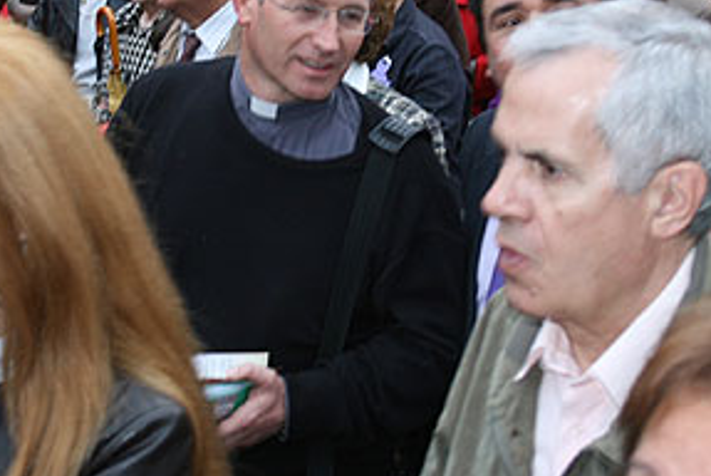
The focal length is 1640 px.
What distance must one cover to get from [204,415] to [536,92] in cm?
69

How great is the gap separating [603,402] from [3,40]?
1034 mm

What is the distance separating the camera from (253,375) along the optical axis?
2.98 metres

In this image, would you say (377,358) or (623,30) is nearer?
(623,30)

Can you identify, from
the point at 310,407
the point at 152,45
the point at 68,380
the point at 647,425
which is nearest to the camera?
the point at 647,425

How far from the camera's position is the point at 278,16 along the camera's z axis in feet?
11.3

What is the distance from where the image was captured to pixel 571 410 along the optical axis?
98.4 inches

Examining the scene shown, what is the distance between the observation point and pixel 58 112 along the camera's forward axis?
7.58 ft

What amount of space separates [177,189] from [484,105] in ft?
11.5

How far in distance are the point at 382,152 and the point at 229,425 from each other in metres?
0.65

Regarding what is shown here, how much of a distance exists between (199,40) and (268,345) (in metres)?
2.38

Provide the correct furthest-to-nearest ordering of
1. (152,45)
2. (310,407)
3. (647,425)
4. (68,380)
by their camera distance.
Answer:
(152,45), (310,407), (68,380), (647,425)

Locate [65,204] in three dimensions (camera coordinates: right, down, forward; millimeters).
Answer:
(-405, -47, 2282)

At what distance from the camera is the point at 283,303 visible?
3209 mm

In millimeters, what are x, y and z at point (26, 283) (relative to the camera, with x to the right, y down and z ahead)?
(-458, 63, 2280)

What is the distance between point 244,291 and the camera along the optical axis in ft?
10.6

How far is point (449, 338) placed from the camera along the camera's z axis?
10.7 ft

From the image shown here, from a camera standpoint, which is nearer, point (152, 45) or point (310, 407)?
point (310, 407)

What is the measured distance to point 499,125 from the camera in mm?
2525

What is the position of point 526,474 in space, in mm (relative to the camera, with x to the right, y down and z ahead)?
(260, 359, 2517)

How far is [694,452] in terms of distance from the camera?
6.00 feet

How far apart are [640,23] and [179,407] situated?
35.6 inches

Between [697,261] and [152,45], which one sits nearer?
[697,261]
